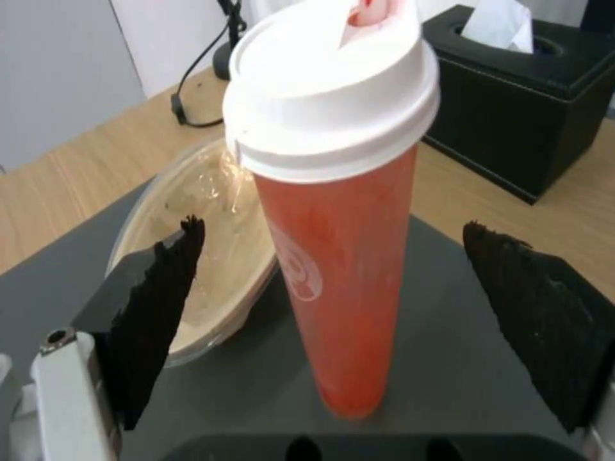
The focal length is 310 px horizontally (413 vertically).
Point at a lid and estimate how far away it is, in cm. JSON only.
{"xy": [330, 98], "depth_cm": 10.0}
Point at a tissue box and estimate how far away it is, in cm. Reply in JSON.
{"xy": [519, 116], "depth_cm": 30.6}
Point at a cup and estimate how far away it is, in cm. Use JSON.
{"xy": [327, 119], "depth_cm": 10.0}
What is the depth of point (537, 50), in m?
0.34
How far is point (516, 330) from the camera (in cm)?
9.2
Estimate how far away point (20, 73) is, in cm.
80.8
